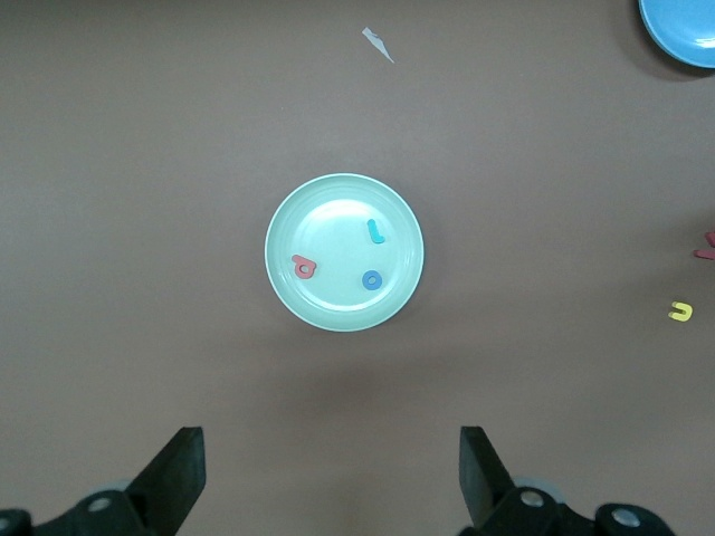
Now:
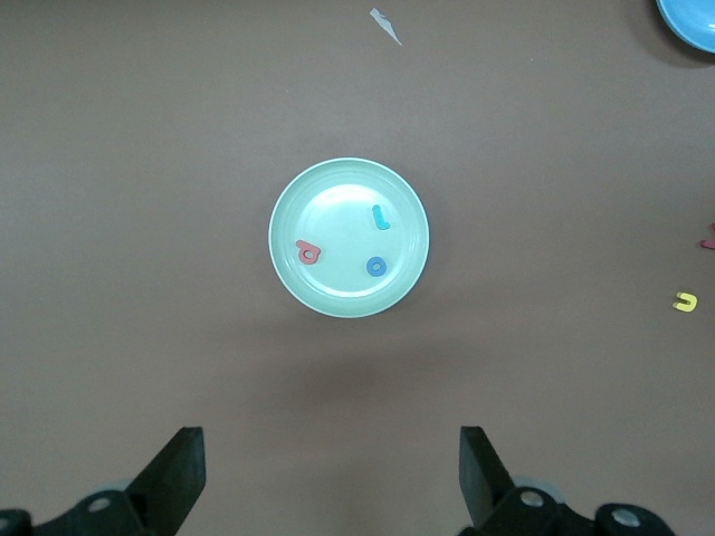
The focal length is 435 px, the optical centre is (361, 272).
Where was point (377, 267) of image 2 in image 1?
[372, 281]
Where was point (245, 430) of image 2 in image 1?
[243, 445]
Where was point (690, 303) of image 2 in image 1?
[686, 312]
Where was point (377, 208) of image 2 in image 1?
[371, 222]
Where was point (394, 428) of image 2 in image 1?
[393, 441]
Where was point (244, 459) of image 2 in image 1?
[242, 475]
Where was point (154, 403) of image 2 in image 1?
[152, 419]
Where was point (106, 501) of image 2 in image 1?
on the gripper
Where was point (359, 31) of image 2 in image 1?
[352, 50]
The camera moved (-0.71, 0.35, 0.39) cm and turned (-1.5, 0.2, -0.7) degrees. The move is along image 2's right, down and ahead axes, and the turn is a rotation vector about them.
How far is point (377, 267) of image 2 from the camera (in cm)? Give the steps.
Match in image 1: (372, 281)
Lens distortion: small
Corrected for the turn = (372, 281) rotated by (1.5, -0.2, 0.7) degrees = (370, 270)
Disparity in x = 370 - 377 = -7 px, too small to triangulate
Depth by eye ~ 55.6 cm
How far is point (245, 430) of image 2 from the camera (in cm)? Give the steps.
Match in image 1: (243, 445)
Lens distortion: small
Corrected for the turn = (243, 445) rotated by (1.5, -0.2, 0.7) degrees = (241, 431)
Disparity in x = 241 - 245 = -4 px, too small to triangulate
Depth by eye ~ 59.1 cm
